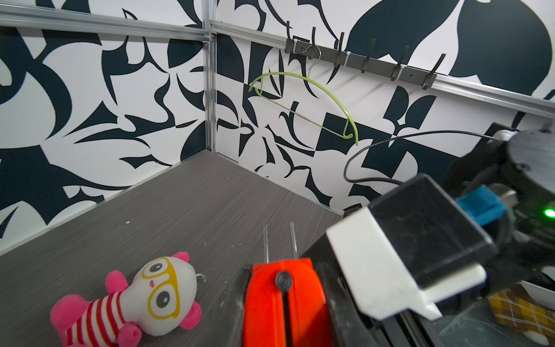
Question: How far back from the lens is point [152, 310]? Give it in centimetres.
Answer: 31.7 centimetres

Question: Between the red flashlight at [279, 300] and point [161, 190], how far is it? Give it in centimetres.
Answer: 68.4 centimetres

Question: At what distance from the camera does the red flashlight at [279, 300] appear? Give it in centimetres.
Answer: 6.6 centimetres

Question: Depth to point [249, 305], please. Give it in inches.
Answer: 2.5 inches

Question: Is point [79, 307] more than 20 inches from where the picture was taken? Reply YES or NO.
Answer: NO

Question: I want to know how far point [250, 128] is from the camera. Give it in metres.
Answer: 0.801 metres

